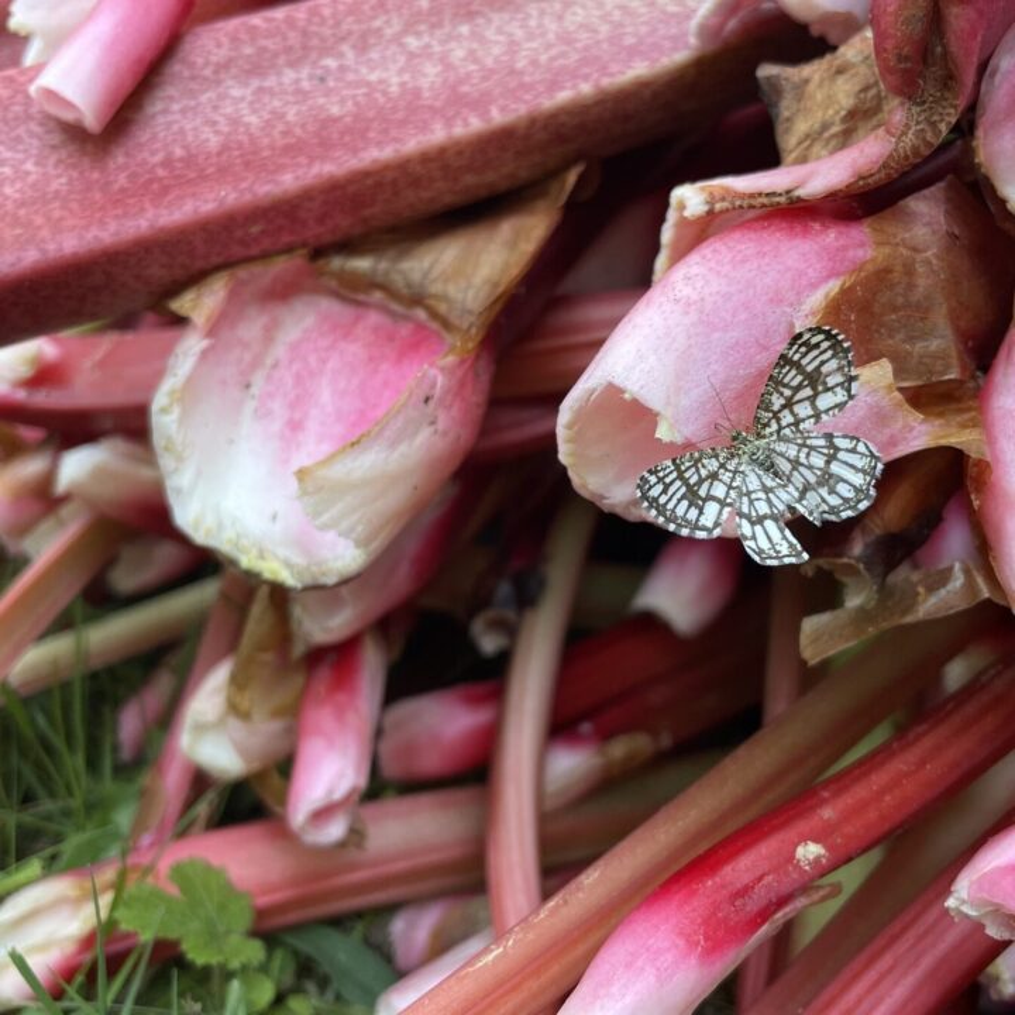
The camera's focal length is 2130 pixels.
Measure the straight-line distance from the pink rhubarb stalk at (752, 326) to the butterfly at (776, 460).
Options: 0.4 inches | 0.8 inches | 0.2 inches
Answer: 0.8 inches
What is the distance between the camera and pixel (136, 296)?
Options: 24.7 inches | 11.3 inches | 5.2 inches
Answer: 11.3 inches
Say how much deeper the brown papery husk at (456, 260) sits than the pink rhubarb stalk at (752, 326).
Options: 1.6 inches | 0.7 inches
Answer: 1.6 inches
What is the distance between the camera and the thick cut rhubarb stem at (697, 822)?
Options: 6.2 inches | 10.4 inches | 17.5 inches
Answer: 10.4 inches
